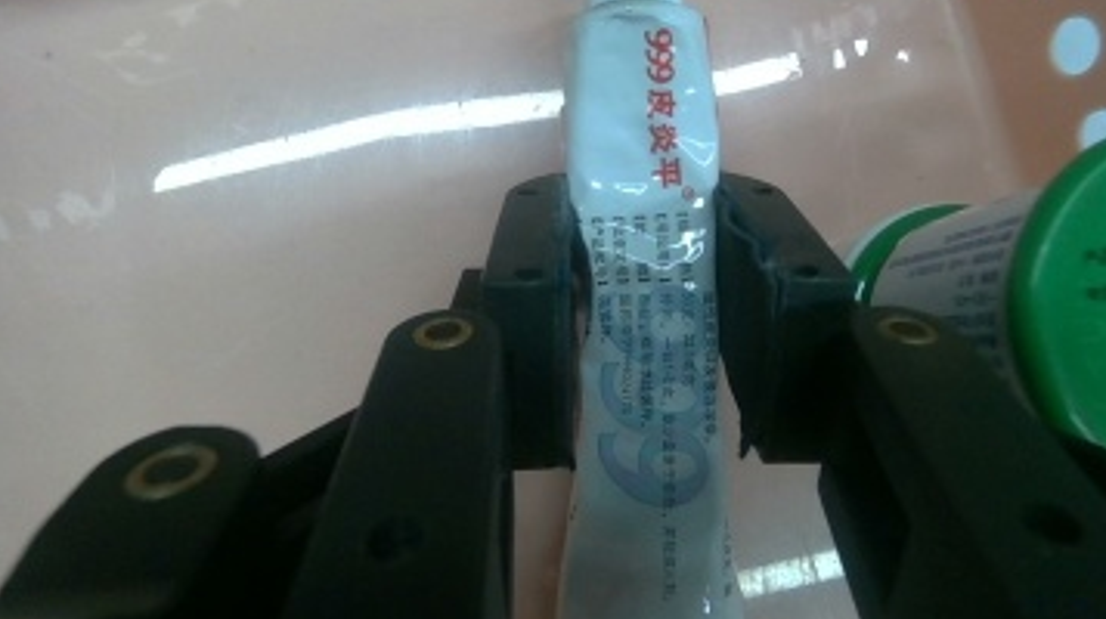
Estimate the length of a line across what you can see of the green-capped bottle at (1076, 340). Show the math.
True size ≈ 2.5 cm
Opposite edges: (1053, 184), (1092, 441)
Size in pixels = √((1092 − 1053)² + (441 − 184)²) = 260 px
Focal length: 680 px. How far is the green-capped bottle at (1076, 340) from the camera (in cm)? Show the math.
Distance = focal length × true size ÷ size in pixels = 680 × 2.5 ÷ 260 = 6.5 cm
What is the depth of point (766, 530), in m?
0.114
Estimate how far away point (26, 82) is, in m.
0.110
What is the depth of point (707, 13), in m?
0.121
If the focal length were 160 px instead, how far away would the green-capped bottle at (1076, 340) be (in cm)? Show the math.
Distance = focal length × true size ÷ size in pixels = 160 × 2.5 ÷ 260 = 1.5 cm
